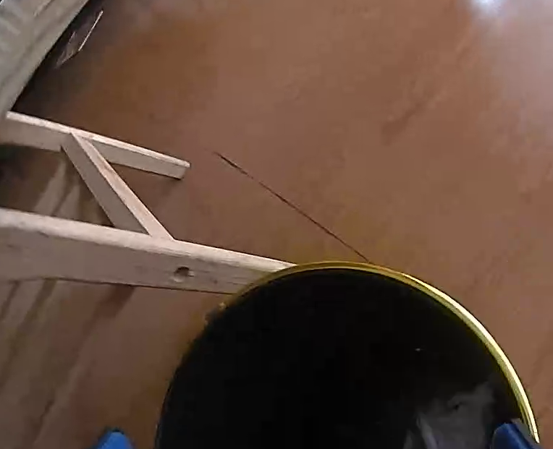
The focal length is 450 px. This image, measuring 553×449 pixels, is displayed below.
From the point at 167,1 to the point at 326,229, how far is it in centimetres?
107.5

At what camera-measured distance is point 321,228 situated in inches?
24.04

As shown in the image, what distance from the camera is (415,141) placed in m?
0.589

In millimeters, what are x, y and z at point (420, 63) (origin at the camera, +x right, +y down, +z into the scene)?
(216, -261, 643)

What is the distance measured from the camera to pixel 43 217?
304 millimetres

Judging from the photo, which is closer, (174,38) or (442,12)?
(442,12)

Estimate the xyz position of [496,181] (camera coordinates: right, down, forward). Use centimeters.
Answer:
(26.8, -6.2, 50.4)

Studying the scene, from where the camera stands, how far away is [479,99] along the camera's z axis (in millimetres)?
563

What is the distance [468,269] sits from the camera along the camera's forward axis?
0.479 meters

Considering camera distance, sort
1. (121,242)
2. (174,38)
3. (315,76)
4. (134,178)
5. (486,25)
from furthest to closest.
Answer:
(174,38) → (134,178) → (315,76) → (486,25) → (121,242)

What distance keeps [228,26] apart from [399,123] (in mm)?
569

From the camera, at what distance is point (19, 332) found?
0.734 meters

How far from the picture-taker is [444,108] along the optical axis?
587 mm

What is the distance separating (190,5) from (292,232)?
875 mm

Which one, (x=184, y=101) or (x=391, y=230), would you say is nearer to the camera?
(x=391, y=230)

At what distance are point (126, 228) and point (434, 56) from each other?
0.519 m

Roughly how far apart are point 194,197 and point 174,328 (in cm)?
24.8

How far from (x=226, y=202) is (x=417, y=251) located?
1.096 ft

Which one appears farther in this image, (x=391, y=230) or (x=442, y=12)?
(x=442, y=12)

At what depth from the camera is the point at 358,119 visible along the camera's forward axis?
0.657 m

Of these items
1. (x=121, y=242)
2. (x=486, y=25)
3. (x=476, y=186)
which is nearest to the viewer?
(x=121, y=242)

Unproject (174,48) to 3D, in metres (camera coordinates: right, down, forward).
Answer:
(-0.268, -0.467, 1.079)

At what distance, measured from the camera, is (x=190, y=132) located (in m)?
0.867
